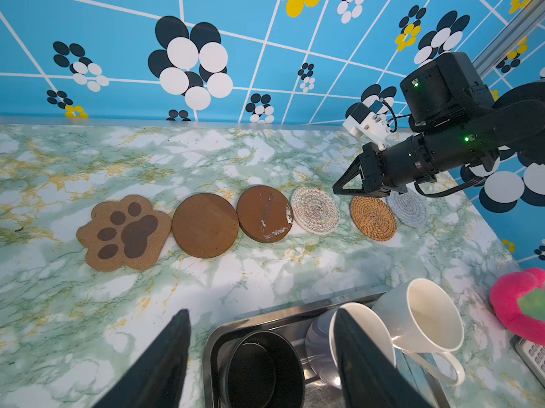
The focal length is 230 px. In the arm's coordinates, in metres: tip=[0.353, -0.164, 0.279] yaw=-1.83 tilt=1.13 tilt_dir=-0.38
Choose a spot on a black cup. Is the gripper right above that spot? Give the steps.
Black cup: pixel (261, 380)
Where the gripper would land: (208, 356)
Error right in the image ≈ 0.069 m
Error up in the image ≈ -0.023 m
Image right, in the arm's axes = (cos(yaw), sin(yaw)) = (cos(-1.83), sin(-1.83)) = (-0.256, -0.967)
Image up, in the arm's axes = (-sin(yaw), cos(yaw)) = (0.967, -0.256)
Move = error right × image right + error up × image up = 0.069 × (-0.256, -0.967) + (-0.023) × (0.967, -0.256) = (-0.040, -0.061) m
Target = tip + move = (0.353, -0.164) + (-0.040, -0.061) = (0.313, -0.225) m
Length of the move = √((-0.040)² + (-0.061)²) = 0.073 m
Lined up (within 0.02 m)? 0.073 ≥ 0.02, so no
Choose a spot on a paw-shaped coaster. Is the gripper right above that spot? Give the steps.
Paw-shaped coaster: pixel (125, 234)
Where the gripper would land: (208, 356)
Error right in the image ≈ -0.144 m
Error up in the image ≈ 0.144 m
Image right, in the arm's axes = (cos(yaw), sin(yaw)) = (cos(-1.83), sin(-1.83)) = (-0.256, -0.967)
Image up, in the arm's axes = (-sin(yaw), cos(yaw)) = (0.967, -0.256)
Move = error right × image right + error up × image up = -0.144 × (-0.256, -0.967) + 0.144 × (0.967, -0.256) = (0.176, 0.102) m
Target = tip + move = (0.353, -0.164) + (0.176, 0.102) = (0.529, -0.062) m
Length of the move = √(0.176² + 0.102²) = 0.203 m
Lined up (within 0.02 m)? 0.203 ≥ 0.02, so no
